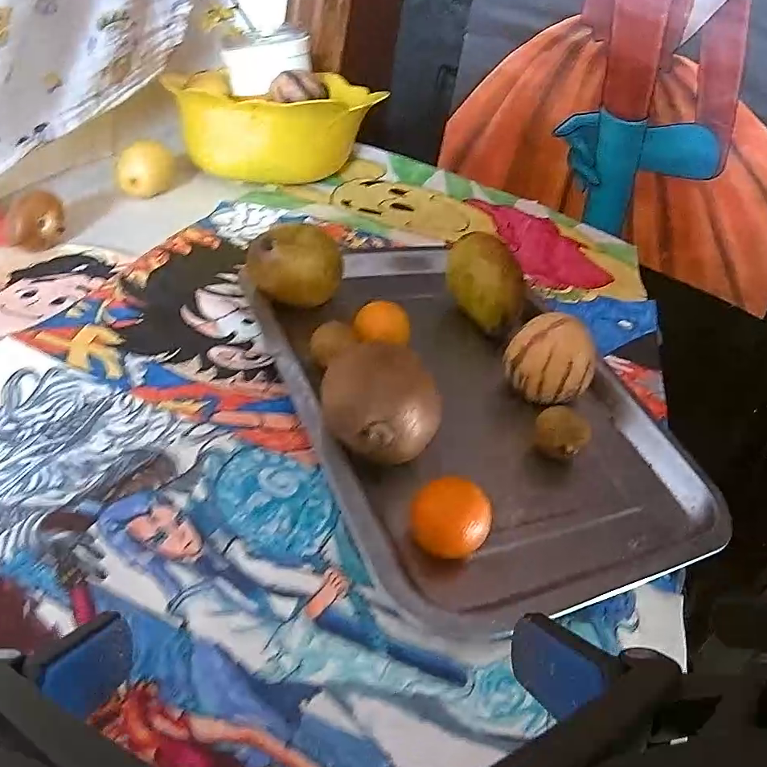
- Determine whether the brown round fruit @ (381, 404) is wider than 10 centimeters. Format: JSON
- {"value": false}
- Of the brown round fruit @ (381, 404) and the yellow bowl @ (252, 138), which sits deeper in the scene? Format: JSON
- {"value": "yellow bowl"}
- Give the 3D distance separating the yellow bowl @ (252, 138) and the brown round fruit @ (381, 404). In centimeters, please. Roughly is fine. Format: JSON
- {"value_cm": 35}
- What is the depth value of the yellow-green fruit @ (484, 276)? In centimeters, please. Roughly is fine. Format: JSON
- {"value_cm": 35}
